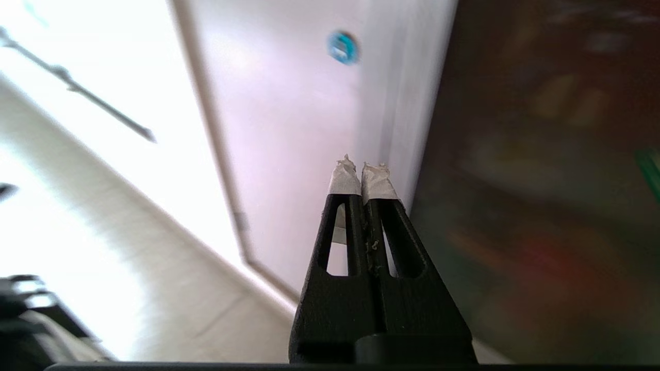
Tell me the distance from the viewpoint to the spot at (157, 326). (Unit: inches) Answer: 56.1 inches
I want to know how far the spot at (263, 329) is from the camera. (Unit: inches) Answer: 55.2 inches
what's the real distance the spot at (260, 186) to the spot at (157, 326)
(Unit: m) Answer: 0.914 meters
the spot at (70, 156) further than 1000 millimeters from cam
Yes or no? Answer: Yes
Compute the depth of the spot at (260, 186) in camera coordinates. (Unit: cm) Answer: 100.6 centimeters
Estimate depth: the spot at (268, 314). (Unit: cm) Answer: 144.8 centimeters
